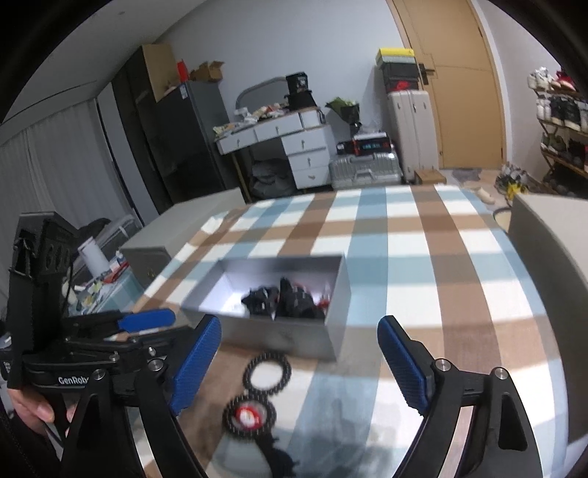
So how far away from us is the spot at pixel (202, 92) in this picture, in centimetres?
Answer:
158.6
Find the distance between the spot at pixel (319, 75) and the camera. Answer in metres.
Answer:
1.543
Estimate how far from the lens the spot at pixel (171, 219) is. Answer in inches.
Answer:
27.6
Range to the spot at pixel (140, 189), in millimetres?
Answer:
2375
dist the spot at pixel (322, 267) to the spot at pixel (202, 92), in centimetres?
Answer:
225.2
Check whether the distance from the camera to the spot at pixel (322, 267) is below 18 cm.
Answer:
No.
